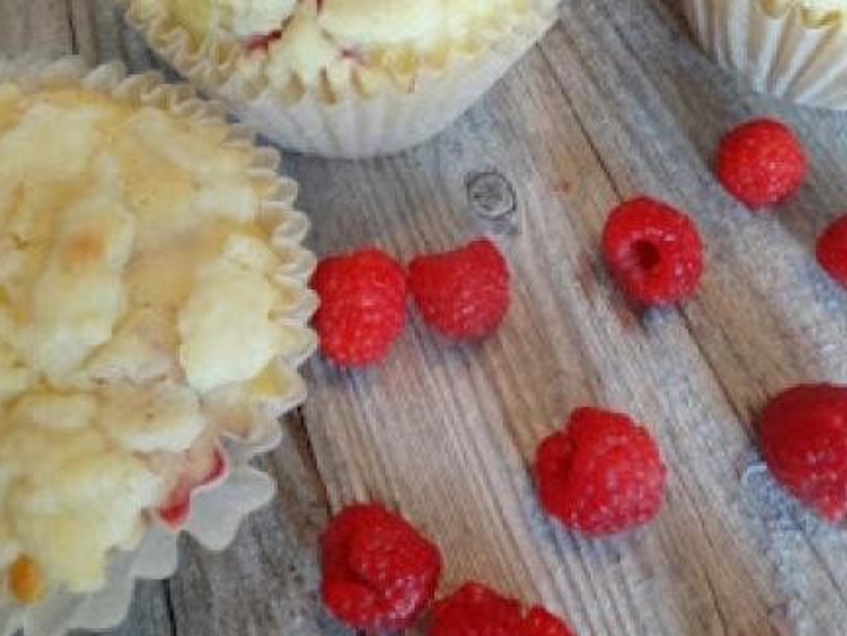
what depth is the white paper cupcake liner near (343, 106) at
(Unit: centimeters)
29.2 cm

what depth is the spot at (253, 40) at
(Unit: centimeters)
29.0 cm

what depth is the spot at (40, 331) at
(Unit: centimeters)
25.5 cm

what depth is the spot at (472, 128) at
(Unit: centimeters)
32.7 cm

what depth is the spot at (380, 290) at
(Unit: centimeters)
29.2 cm

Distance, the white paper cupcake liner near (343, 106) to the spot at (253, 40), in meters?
0.017 m

